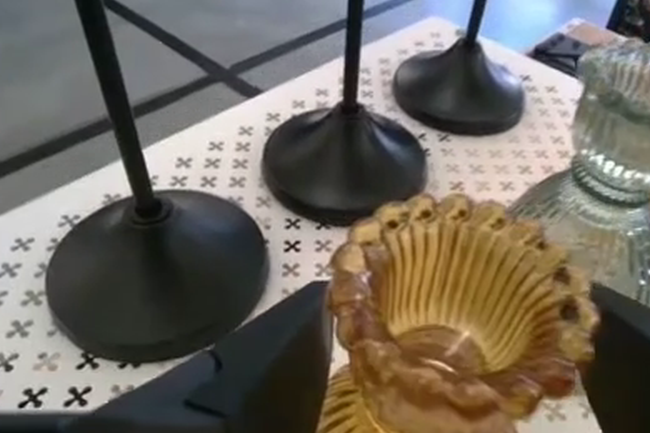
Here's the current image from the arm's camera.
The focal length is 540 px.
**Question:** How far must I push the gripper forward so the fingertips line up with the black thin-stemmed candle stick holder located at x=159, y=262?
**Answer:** 2.3 inches.

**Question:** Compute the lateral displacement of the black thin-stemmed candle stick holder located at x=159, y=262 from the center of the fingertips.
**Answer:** 3.5 inches left.

